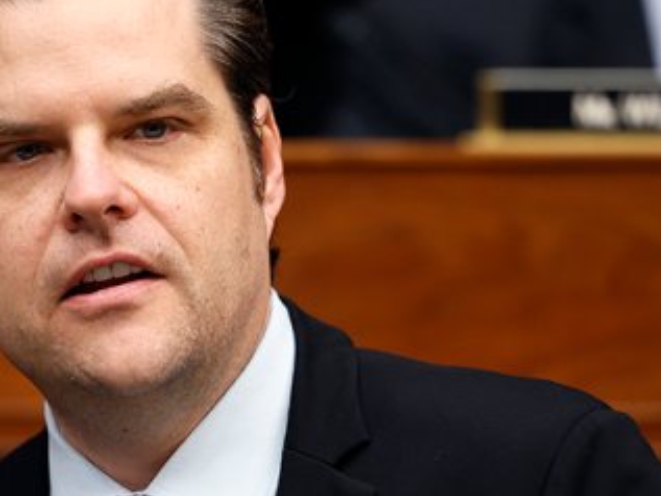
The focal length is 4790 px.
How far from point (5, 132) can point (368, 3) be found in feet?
9.27

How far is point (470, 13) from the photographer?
555cm

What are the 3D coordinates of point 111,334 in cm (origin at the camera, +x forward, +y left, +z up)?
(274, 13, -5)

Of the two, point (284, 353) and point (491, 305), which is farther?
point (491, 305)

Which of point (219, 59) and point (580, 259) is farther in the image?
point (580, 259)

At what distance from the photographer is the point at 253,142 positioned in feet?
9.67

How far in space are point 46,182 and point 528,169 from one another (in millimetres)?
1456

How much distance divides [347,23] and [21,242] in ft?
9.16

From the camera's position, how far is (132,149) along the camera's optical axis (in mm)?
2770

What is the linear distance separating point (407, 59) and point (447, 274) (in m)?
1.28

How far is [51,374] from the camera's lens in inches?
110

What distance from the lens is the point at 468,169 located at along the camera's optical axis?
419cm

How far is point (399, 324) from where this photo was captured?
4.17 meters

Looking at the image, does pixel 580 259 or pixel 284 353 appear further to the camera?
pixel 580 259

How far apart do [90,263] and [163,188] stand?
7 centimetres

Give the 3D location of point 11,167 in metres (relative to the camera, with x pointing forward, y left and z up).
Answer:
(2.81, 0.19, 0.05)

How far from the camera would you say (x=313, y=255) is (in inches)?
164

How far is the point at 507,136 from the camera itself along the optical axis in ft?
14.0

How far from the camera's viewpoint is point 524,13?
5.56m

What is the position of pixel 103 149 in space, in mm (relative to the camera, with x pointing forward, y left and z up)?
(2734, 130, 57)

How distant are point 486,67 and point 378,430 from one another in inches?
99.2
